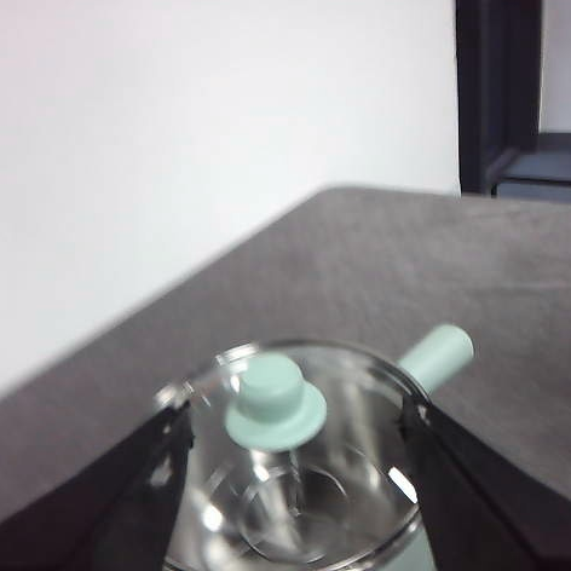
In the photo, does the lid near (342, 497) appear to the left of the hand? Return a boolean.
false
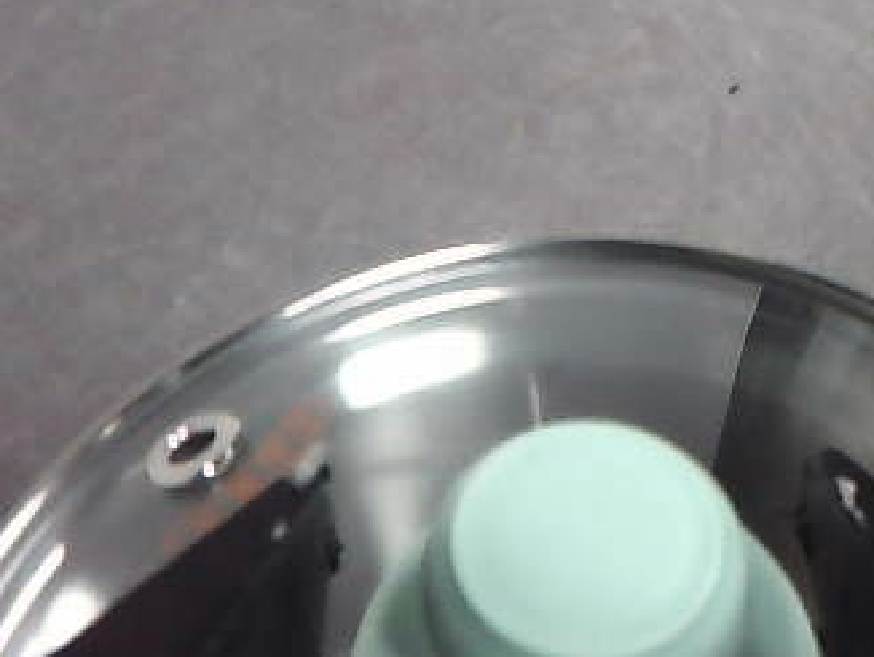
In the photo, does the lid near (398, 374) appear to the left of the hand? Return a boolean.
true
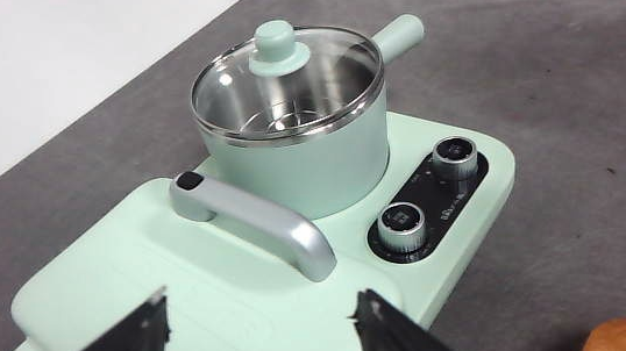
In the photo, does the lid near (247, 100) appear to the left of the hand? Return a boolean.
true
